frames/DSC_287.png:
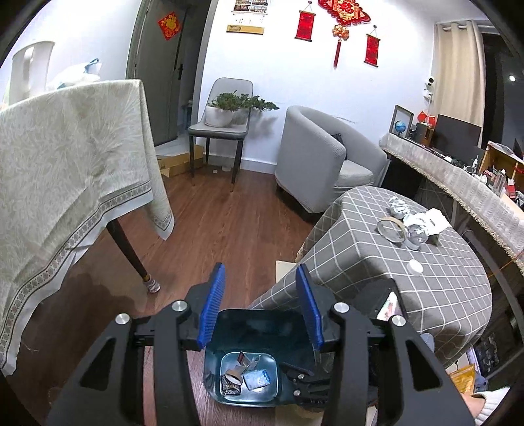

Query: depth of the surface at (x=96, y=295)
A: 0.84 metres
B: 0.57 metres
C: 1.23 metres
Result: B: 0.57 metres
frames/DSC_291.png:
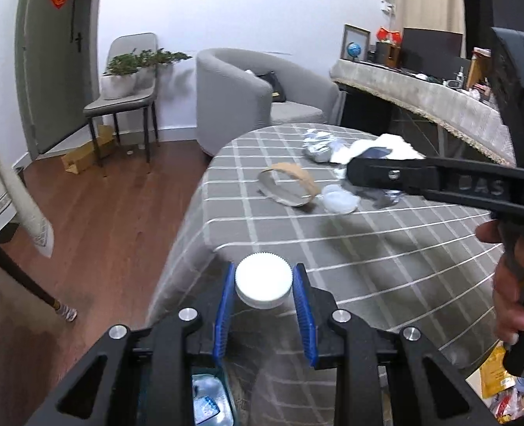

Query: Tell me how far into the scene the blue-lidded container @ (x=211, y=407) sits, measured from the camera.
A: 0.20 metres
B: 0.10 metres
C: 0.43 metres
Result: C: 0.43 metres
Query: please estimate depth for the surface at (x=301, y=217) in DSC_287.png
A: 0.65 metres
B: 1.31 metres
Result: B: 1.31 metres
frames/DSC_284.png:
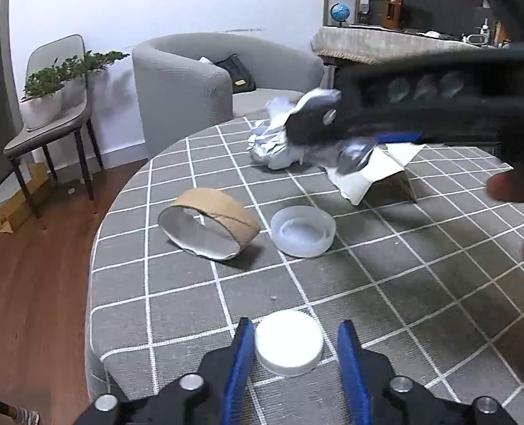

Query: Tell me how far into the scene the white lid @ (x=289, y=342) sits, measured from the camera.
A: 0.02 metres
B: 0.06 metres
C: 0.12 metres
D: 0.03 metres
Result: C: 0.12 metres
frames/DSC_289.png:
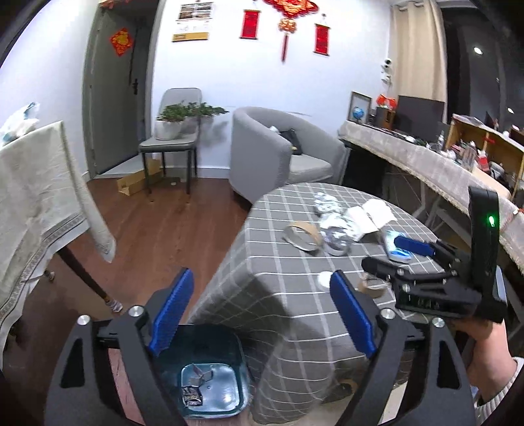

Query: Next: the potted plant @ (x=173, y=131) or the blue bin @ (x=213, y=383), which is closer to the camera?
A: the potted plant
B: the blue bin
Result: B: the blue bin
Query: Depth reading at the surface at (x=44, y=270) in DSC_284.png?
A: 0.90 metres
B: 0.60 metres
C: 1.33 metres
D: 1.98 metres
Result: A: 0.90 metres
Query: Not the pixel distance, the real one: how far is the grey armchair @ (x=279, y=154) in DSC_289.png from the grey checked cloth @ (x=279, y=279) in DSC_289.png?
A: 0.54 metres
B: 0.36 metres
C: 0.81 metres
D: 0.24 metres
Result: C: 0.81 metres
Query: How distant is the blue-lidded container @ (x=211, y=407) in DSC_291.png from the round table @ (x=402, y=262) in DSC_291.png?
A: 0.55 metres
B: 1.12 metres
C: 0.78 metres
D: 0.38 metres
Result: A: 0.55 metres
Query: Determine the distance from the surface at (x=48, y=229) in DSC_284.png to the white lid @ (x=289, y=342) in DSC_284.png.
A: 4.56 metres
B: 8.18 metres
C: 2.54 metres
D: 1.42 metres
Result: D: 1.42 metres
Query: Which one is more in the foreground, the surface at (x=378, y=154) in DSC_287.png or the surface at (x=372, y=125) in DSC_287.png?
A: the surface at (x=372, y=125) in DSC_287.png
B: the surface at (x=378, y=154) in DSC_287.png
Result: B: the surface at (x=378, y=154) in DSC_287.png
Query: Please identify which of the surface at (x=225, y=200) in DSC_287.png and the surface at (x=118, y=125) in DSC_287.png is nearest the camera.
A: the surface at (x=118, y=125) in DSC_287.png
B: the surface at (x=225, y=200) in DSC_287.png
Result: A: the surface at (x=118, y=125) in DSC_287.png
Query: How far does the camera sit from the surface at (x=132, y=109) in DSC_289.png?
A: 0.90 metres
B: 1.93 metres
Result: B: 1.93 metres
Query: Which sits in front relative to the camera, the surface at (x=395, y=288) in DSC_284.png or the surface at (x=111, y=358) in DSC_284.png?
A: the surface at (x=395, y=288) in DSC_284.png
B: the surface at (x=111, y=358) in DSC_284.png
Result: B: the surface at (x=111, y=358) in DSC_284.png
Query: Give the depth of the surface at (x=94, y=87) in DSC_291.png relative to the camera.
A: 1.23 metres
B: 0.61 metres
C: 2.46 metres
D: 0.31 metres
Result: A: 1.23 metres
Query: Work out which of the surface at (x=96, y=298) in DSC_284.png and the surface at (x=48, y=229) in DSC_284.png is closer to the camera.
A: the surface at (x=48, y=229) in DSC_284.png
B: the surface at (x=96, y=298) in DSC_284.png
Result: B: the surface at (x=96, y=298) in DSC_284.png
